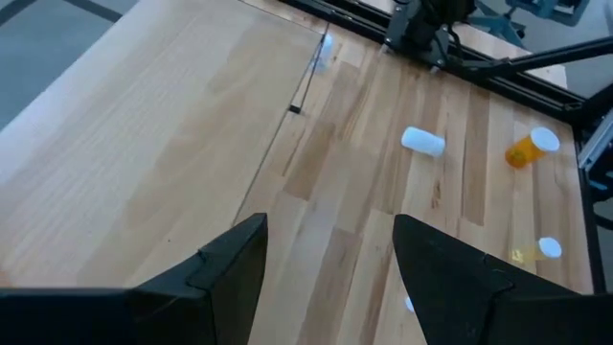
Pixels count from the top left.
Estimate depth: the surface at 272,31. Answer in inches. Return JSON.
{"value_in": 13.8}
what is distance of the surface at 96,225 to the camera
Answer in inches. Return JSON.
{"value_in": 8.9}
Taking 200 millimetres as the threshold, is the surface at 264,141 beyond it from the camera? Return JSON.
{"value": true}
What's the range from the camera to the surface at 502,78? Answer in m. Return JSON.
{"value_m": 0.618}
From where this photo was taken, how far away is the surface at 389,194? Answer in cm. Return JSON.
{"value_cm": 46.3}
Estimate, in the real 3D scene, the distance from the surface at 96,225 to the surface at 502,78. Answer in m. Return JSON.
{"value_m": 0.711}
